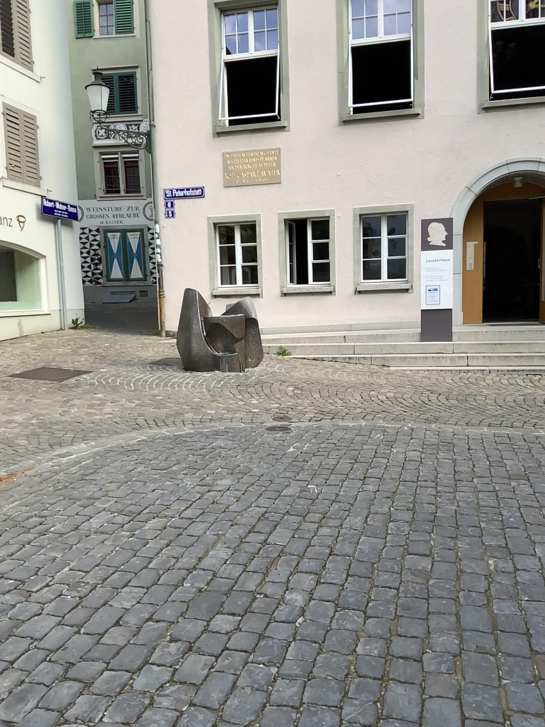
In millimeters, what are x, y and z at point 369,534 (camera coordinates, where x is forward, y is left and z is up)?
(3270, -517, -934)

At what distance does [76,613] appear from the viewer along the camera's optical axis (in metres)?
2.53

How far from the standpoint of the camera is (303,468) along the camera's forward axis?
4527 mm

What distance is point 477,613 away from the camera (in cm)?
247

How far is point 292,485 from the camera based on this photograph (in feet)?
13.6

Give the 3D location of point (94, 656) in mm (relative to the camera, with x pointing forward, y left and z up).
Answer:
(2242, 668, -1094)

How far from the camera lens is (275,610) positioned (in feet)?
8.24

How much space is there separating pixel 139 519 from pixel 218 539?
1.85 ft

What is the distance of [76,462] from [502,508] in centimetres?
307

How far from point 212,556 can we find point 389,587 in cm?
89

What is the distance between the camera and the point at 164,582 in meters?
2.78

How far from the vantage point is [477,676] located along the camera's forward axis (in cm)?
210

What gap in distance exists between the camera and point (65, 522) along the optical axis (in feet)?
11.4

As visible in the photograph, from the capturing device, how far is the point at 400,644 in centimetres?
227

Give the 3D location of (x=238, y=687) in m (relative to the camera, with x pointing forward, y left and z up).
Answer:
(2.05, 0.12, -1.11)

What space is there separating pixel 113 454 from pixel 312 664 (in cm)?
310
